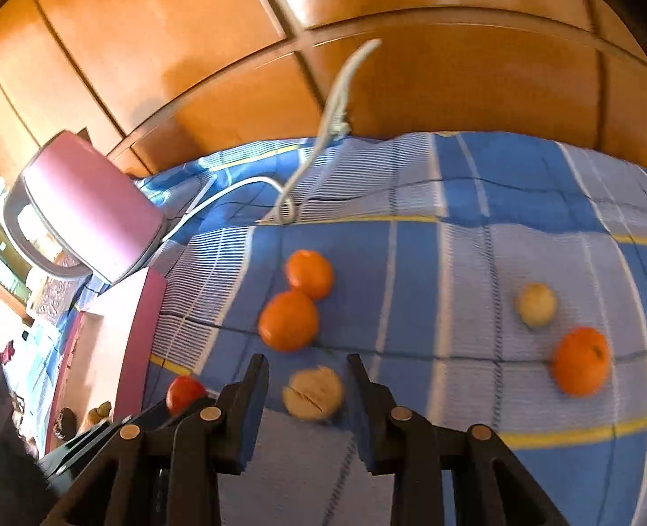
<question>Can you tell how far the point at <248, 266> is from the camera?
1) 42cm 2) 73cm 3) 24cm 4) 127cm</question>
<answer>3) 24cm</answer>
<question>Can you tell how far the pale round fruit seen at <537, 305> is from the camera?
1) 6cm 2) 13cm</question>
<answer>2) 13cm</answer>
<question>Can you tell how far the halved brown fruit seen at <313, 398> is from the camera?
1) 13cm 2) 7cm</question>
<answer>1) 13cm</answer>
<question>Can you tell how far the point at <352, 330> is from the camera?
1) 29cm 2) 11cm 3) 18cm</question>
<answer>3) 18cm</answer>
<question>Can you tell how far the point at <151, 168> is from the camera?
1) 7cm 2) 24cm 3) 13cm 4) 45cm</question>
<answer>4) 45cm</answer>
